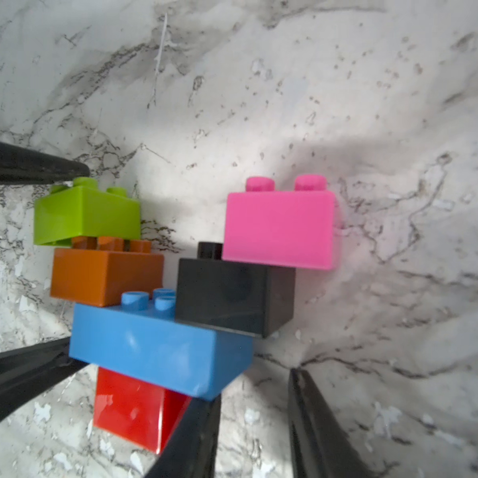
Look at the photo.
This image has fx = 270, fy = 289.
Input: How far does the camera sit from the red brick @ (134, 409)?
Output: 0.095 metres
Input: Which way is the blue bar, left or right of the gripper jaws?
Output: Left
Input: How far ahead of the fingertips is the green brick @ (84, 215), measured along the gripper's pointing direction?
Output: 0.036 metres
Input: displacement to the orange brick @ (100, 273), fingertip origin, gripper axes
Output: Left by 0.056 metres, up by 0.032 metres, forward by 0.021 metres
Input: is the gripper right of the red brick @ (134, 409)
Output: Yes
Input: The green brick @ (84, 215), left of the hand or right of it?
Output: Left
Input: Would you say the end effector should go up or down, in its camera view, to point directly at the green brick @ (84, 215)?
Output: Up
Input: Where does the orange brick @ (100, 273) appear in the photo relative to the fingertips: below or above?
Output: Above
